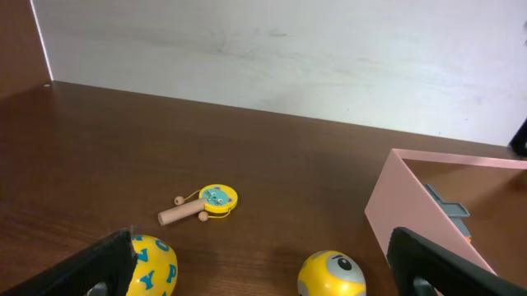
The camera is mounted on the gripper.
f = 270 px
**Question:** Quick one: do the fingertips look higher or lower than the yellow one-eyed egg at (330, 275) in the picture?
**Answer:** higher

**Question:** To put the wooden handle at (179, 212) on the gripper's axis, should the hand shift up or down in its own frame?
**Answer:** down

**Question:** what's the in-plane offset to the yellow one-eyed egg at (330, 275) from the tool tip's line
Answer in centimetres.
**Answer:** right 5.4, down 11.5

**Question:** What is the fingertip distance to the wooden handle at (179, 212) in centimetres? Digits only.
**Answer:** 23.6

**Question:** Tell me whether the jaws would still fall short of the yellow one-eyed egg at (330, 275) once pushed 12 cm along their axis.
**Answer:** no

